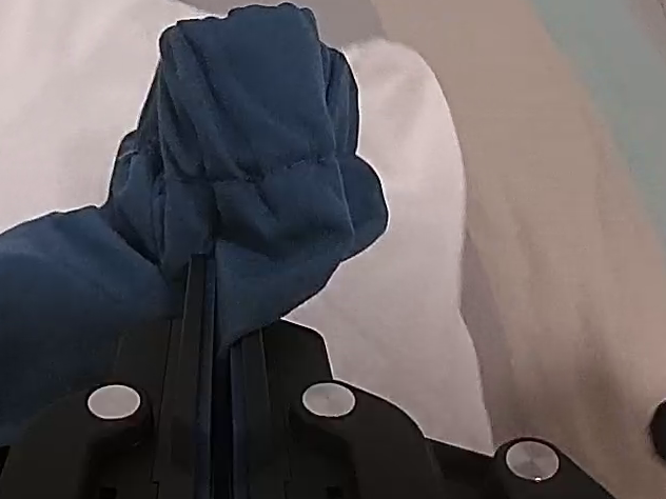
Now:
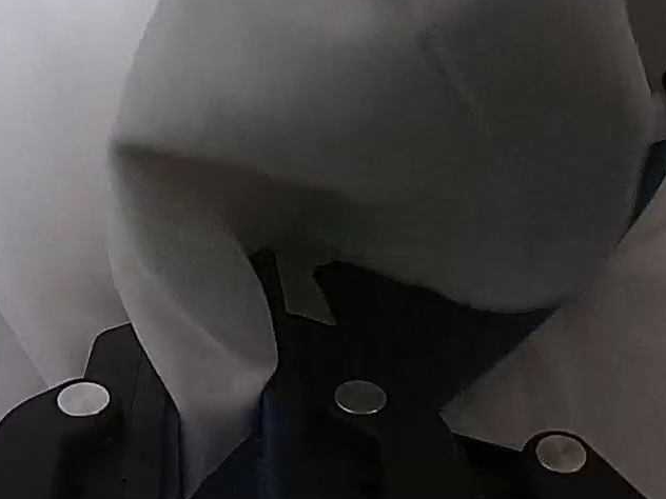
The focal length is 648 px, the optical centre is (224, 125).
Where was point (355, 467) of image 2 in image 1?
on the gripper
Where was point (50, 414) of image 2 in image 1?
on the gripper
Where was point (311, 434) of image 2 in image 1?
on the gripper
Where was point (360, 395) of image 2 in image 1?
on the gripper
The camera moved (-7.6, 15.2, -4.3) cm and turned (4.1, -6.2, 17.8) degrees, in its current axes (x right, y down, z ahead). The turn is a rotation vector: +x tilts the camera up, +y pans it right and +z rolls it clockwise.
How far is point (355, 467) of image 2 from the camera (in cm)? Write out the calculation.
Same point in image 1: it moves with the camera, so can't triangulate
Depth by eye ~ 6.5 cm
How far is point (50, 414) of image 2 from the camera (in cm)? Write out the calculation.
Same point in image 1: it moves with the camera, so can't triangulate
Depth by eye ~ 7.0 cm
